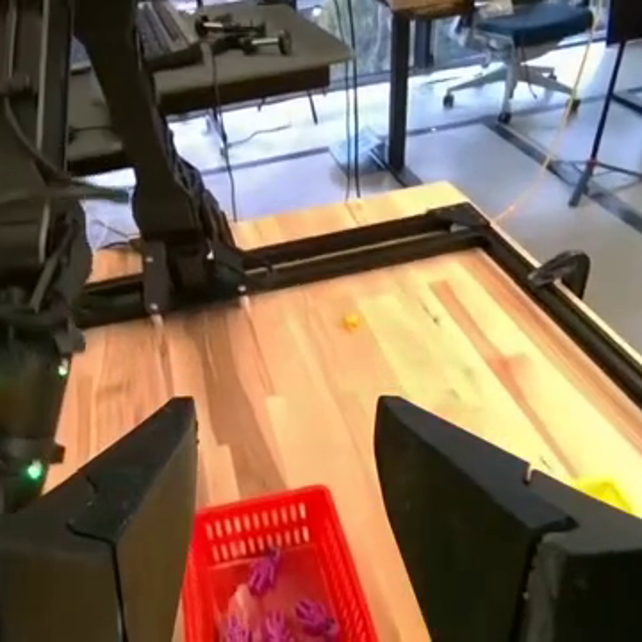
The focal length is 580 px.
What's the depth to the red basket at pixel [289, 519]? approximately 43.2 cm
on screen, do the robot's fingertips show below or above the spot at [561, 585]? above
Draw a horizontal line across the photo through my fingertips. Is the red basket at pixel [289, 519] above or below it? below
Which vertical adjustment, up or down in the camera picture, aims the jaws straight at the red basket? down
